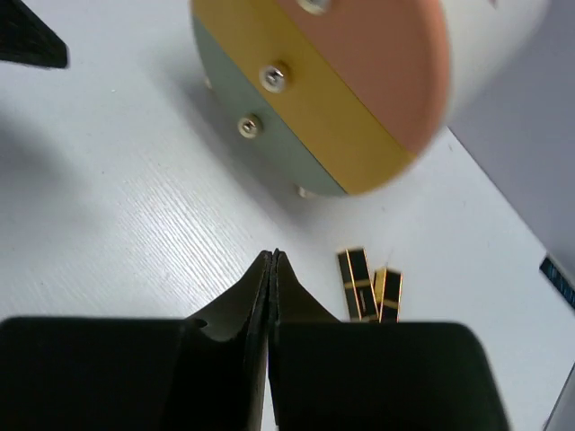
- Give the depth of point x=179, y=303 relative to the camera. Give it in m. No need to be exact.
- Around 0.32 m.
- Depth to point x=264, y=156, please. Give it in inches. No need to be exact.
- I'd estimate 15 in.
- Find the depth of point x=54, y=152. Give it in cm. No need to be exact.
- 32 cm from the camera.
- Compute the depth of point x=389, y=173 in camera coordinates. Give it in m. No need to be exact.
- Its depth is about 0.26 m.
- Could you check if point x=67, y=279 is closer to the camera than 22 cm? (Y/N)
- N
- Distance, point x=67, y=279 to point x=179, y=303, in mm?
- Best guess: 96 mm.
